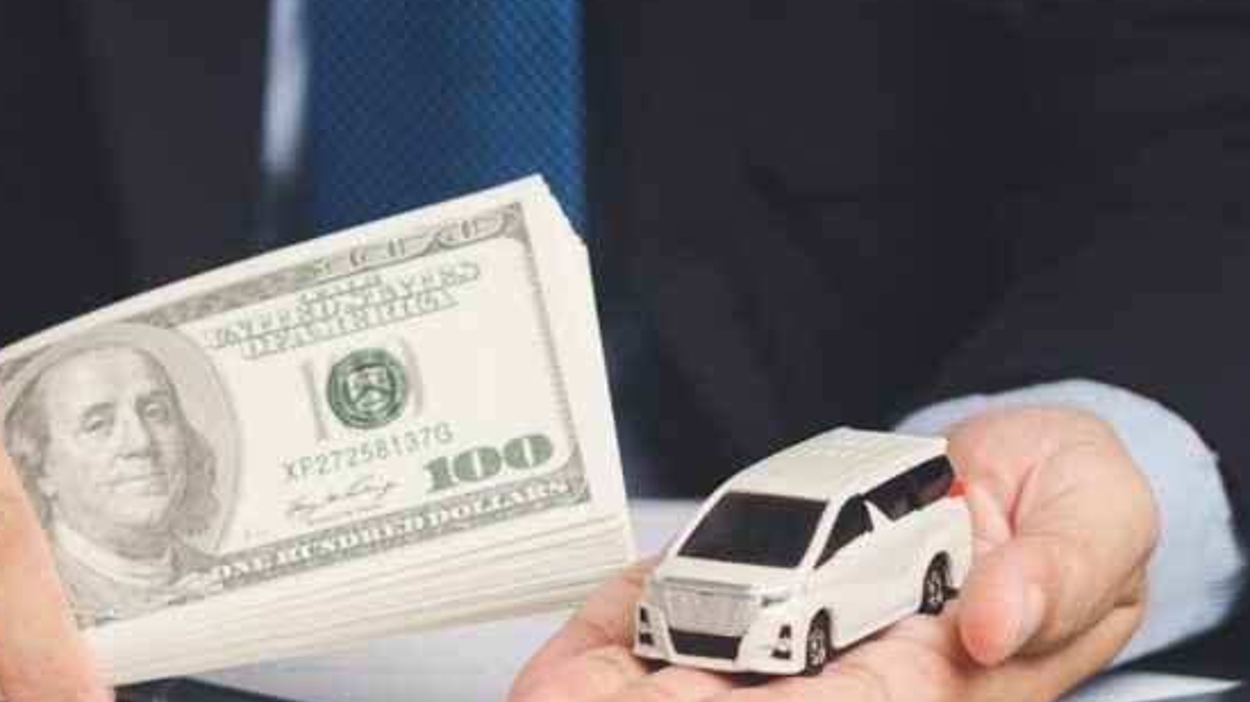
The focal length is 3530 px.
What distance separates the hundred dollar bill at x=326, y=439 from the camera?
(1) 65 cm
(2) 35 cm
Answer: (1)
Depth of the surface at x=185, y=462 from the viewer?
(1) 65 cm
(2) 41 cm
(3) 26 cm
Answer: (1)
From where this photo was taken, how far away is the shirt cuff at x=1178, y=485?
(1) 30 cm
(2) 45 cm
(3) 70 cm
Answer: (3)
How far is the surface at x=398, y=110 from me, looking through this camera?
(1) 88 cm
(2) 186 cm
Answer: (1)
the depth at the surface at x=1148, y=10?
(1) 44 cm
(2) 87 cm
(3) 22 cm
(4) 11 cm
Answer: (2)
